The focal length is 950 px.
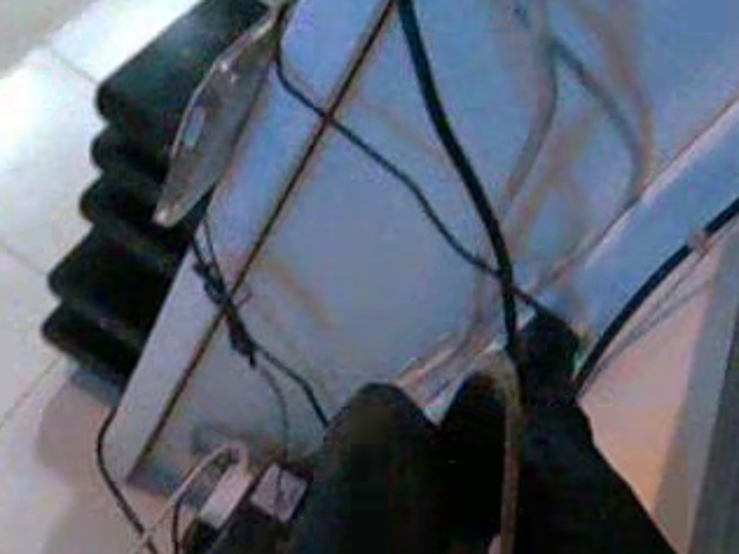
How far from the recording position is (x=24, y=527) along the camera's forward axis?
2.826 ft

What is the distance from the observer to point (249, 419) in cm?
76.6

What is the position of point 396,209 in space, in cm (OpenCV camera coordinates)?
(1.6, -3.9, 55.3)

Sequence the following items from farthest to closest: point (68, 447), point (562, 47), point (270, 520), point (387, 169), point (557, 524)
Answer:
1. point (68, 447)
2. point (270, 520)
3. point (387, 169)
4. point (562, 47)
5. point (557, 524)

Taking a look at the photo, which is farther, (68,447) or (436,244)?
(68,447)

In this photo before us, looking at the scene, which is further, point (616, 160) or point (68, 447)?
point (68, 447)

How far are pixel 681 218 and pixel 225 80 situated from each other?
0.23 meters

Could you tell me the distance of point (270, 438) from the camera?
77.3 centimetres

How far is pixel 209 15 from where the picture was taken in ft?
2.32

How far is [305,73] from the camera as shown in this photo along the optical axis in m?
0.48

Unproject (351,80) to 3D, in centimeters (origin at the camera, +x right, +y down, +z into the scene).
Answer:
(-0.9, -10.0, 48.9)

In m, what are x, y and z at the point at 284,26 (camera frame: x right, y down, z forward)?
(-0.042, -0.122, 0.471)

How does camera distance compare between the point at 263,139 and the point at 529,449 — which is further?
the point at 263,139

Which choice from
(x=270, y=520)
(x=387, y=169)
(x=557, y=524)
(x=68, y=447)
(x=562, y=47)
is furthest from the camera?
(x=68, y=447)

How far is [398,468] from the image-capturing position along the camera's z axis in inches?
3.11

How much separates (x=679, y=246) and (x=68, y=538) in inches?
25.85

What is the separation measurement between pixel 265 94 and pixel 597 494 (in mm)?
437

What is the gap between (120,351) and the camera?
32.63 inches

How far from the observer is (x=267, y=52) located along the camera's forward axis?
0.48 metres

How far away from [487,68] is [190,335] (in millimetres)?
309

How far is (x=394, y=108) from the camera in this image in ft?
1.64

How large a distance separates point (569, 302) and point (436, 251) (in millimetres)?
87

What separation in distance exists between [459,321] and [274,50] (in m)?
0.21
